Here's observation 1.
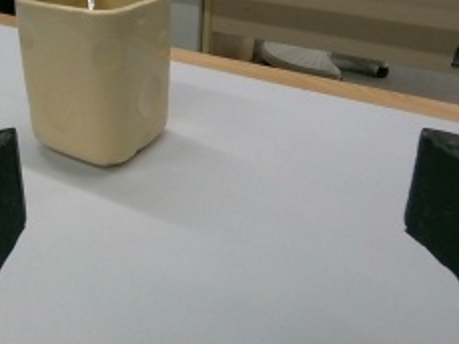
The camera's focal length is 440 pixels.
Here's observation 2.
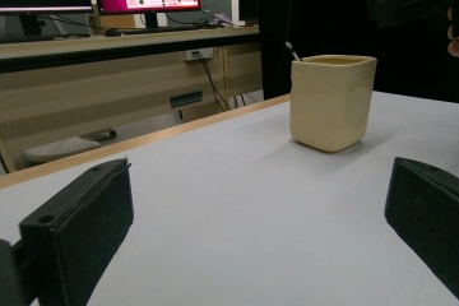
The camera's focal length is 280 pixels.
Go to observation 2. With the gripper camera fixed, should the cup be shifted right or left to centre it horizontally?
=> left
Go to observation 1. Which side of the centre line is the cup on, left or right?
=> left
